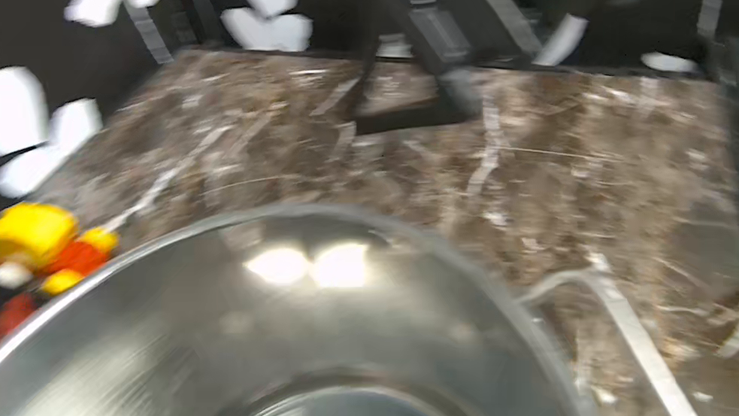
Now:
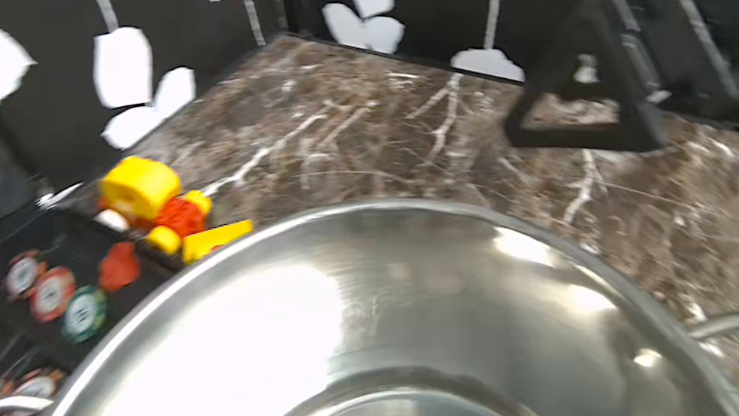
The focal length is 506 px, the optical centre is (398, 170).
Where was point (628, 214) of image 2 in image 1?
[529, 174]
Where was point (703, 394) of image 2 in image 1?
[533, 355]
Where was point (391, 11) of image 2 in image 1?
[295, 8]
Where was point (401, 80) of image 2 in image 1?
[307, 77]
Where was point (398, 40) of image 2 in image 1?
[308, 36]
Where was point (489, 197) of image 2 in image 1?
[395, 182]
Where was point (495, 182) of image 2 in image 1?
[401, 166]
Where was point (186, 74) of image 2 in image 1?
[84, 106]
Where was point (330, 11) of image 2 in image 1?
[230, 17]
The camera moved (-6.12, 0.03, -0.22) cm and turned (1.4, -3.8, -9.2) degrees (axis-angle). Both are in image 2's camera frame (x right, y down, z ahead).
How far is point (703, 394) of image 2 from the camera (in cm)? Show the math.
Same point in image 1: (533, 355)
Lens distortion: small, but non-square pixels can throw off triangulation
Depth ≈ 18.7 cm
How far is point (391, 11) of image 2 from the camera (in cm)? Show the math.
Same point in image 1: (295, 8)
Lens distortion: small, but non-square pixels can throw off triangulation
Depth ≈ 77.3 cm
